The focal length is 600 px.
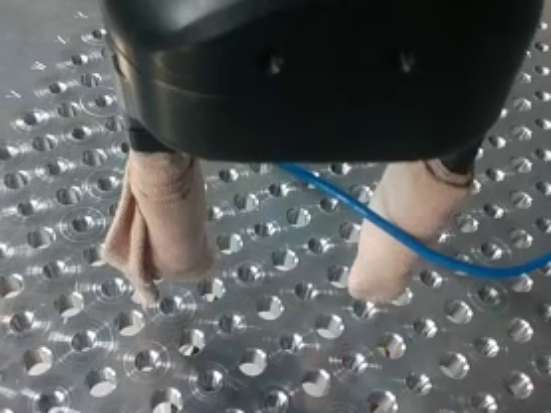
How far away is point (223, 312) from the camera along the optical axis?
190 millimetres

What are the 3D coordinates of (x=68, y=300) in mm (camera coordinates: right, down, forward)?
(-65, 30, 186)

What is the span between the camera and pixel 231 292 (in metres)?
0.195

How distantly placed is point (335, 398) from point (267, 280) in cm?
4.4

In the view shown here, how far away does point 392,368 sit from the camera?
0.186m

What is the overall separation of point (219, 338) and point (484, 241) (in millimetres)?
105

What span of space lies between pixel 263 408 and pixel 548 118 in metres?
0.187

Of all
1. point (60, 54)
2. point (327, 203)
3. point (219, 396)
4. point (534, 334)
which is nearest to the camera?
point (219, 396)

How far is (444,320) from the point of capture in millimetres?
199

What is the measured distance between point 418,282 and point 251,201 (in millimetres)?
66

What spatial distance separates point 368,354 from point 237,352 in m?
0.041

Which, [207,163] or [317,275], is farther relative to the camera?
[207,163]

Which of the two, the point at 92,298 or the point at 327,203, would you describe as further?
the point at 327,203

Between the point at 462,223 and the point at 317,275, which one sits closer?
the point at 317,275

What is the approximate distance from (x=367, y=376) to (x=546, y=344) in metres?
0.062

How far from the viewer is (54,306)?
7.21 inches

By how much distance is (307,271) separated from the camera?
205 mm

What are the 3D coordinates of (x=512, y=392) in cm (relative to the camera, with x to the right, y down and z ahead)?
(7.2, 5.7, 18.6)

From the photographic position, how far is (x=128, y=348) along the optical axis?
0.585 feet

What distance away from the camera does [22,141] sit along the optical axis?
0.224m

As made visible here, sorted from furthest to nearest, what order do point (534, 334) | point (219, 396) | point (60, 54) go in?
point (60, 54) > point (534, 334) > point (219, 396)

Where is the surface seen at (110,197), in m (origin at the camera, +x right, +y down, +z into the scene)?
(-0.059, -0.003, 0.214)

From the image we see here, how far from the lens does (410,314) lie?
0.199 metres
